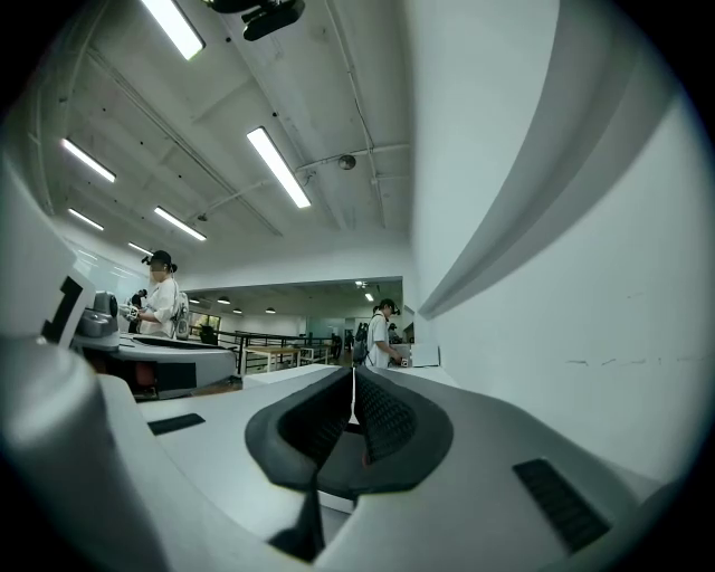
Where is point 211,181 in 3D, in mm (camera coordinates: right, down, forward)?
(-2639, -1874, 2267)

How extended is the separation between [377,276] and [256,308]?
417.3cm

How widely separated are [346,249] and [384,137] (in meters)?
1.988

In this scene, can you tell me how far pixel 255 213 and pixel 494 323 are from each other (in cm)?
381.4

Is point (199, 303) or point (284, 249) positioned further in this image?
point (199, 303)

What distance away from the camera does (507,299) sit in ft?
1.916

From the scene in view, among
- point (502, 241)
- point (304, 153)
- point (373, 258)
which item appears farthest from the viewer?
point (373, 258)

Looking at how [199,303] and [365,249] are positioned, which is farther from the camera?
[199,303]

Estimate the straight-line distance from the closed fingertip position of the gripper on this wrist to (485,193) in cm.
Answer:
65.8

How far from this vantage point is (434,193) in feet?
3.455

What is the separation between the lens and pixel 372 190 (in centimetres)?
239.0

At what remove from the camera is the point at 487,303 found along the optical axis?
0.762m

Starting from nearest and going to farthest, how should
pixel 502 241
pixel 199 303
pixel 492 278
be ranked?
1. pixel 502 241
2. pixel 492 278
3. pixel 199 303

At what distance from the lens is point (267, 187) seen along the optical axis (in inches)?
96.14

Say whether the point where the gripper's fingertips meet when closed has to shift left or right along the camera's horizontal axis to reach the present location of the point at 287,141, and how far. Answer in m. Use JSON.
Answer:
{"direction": "left", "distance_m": 0.872}

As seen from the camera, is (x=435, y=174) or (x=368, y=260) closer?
(x=435, y=174)

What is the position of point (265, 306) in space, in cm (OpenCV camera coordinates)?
(-279.5, 73.0, 488.3)

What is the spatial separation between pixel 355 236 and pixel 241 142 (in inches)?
95.98

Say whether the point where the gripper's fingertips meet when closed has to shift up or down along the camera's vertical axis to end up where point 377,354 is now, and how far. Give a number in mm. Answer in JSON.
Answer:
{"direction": "down", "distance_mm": 777}

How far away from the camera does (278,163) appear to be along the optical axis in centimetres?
152.2

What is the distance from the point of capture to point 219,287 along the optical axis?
3.772 meters

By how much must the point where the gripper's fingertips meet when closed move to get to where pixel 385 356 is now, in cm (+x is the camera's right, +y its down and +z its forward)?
(36.8, 81.3, 177.0)

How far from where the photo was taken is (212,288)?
12.650 ft

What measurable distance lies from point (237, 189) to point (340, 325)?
4.261 metres

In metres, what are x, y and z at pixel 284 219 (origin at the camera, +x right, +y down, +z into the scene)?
(-1.486, -1.339, 3.279)

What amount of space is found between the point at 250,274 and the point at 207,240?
2.356m

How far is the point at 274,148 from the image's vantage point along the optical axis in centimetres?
133.6
